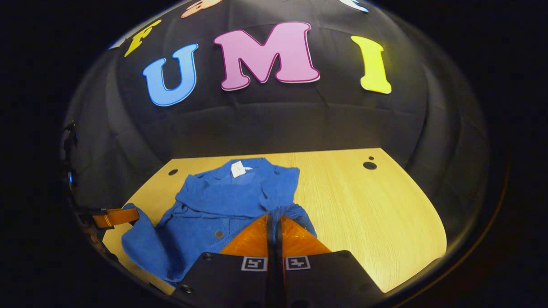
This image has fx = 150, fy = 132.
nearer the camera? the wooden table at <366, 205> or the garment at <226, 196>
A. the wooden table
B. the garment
A
